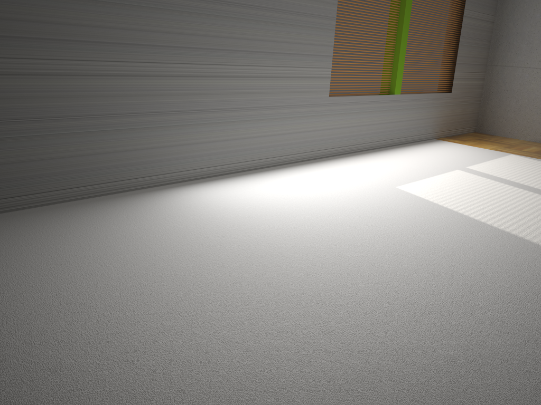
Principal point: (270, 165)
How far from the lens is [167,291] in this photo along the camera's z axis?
215 cm

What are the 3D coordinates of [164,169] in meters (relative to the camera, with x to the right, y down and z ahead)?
(-0.84, 0.03, 3.71)

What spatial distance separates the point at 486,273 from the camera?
8.34 feet

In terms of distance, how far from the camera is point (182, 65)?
3.61m

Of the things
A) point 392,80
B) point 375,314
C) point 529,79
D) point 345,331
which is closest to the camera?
point 345,331

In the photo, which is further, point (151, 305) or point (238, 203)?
point (238, 203)

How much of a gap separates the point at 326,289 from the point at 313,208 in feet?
3.91

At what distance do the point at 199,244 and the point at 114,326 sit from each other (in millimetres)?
866

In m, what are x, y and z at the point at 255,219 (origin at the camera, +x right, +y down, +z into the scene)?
(-0.10, 0.36, 3.12)

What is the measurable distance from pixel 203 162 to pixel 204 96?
0.56 metres

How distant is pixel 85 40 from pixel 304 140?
7.85 feet

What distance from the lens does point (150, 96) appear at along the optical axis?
11.4 ft

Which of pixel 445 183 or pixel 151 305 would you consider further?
pixel 445 183

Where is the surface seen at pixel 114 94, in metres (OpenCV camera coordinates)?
(-1.10, -0.50, 3.29)

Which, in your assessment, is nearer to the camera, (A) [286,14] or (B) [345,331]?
(B) [345,331]

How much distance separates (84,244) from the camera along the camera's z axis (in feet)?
8.47

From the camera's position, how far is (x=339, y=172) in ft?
14.8

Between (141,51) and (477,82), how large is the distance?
19.0 ft

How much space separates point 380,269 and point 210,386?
1.25 metres

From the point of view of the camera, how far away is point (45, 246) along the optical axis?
8.29 ft

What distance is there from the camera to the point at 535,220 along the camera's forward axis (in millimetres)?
3479

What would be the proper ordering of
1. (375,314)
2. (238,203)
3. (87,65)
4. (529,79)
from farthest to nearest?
(529,79), (238,203), (87,65), (375,314)

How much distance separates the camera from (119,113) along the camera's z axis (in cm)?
335
